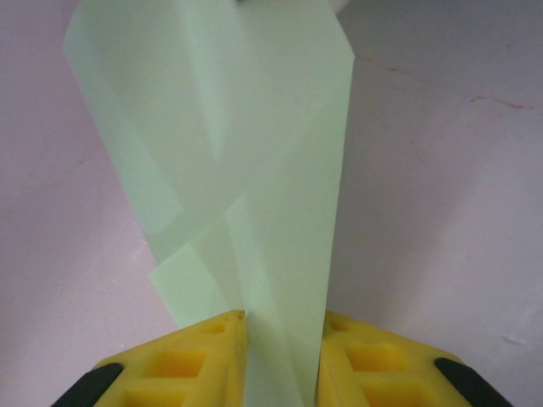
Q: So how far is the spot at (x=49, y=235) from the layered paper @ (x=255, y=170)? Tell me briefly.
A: Best guess: 3.8in.
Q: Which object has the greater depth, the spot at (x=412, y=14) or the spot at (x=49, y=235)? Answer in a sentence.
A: The spot at (x=49, y=235), it's more distant.
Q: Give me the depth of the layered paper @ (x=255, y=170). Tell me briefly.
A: Looks like 4.4in.
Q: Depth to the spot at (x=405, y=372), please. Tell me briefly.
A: Around 2.4in.
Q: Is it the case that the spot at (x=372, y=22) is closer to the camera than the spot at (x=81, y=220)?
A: yes
